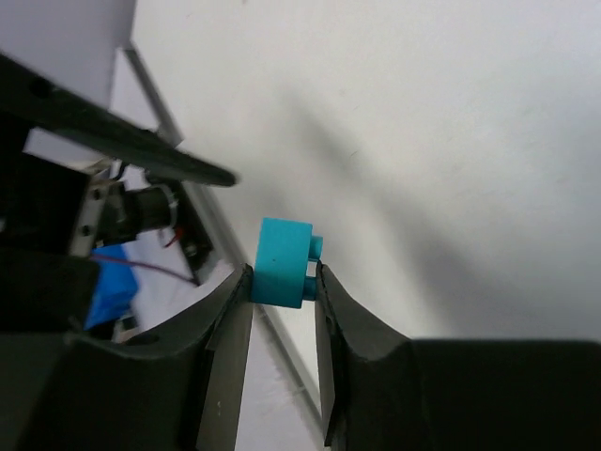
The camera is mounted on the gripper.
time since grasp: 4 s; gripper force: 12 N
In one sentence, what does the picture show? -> A black gripper is pinching a small teal studded brick between its fingertips over a light-coloured surface.
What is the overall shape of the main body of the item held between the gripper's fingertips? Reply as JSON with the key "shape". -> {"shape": "rectangular block"}
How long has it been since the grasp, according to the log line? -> 4 seconds
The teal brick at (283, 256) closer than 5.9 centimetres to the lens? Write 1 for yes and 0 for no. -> 0
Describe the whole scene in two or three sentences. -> Dark gripper fingers hold a small teal toy brick with studs on one side above a pale, plain surface. A soft shadow falls across the surface on the right. At the left, a blurry dark mechanical arm and a bright blue object appear in the background.
